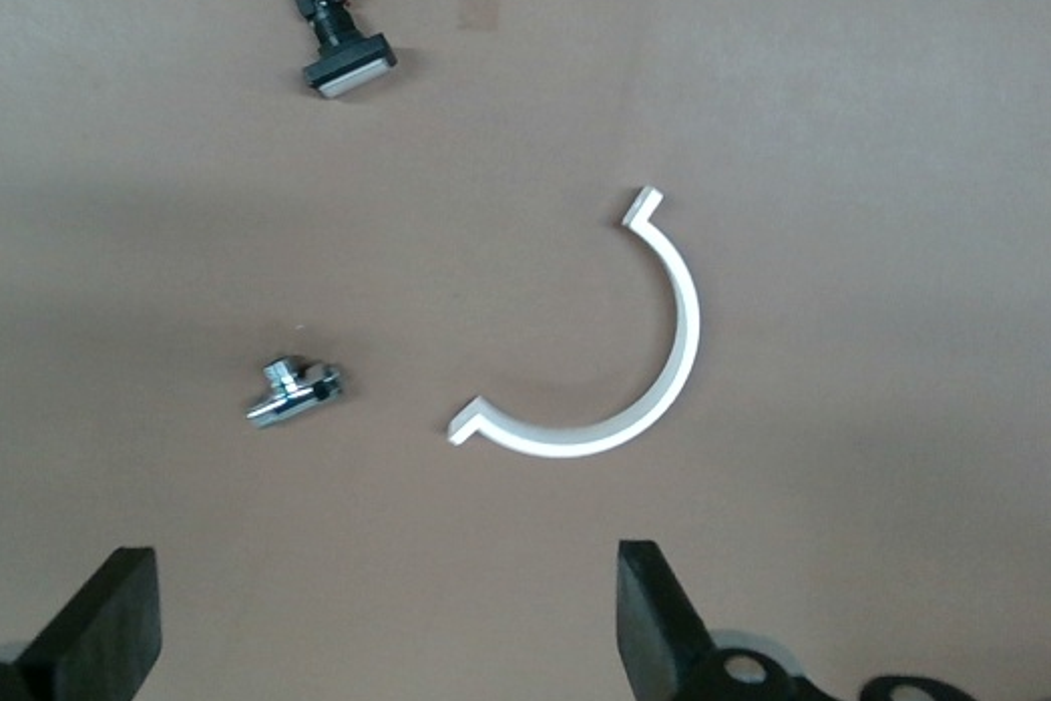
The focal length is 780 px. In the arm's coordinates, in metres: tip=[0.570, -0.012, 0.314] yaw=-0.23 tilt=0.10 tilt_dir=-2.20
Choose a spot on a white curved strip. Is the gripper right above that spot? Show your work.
White curved strip: pixel (481, 418)
Going straight down, the gripper lands at: (443, 274)
Offset right in the picture ≈ 0.023 m
Offset up in the picture ≈ -0.088 m
Picture right, in the arm's axes = (cos(yaw), sin(yaw)) = (cos(-0.23), sin(-0.23)) = (0.974, -0.228)
Picture up, in the arm's axes = (-sin(yaw), cos(yaw)) = (0.228, 0.974)
Move = offset right * picture right + offset up * picture up = 0.023 * (0.974, -0.228) + (-0.088) * (0.228, 0.974) = (0.002, -0.091) m
Target = tip + move = (0.570, -0.012) + (0.002, -0.091) = (0.572, -0.103) m
Distance to move = sqrt(0.002^2 + (-0.091)^2) = 0.091 m
Lined up (within 0.02 m)? 0.091 >= 0.02, so no
